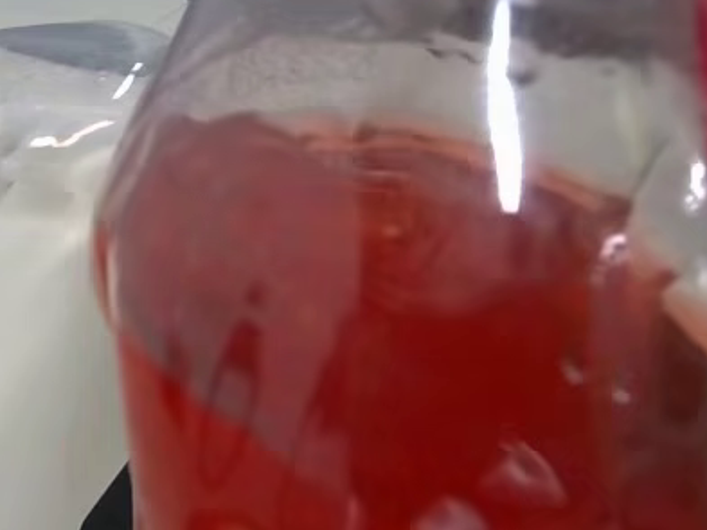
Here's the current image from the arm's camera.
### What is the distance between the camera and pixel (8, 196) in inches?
11.3 inches

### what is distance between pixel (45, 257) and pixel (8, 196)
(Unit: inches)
2.1 inches

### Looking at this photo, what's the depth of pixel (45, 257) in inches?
10.0 inches

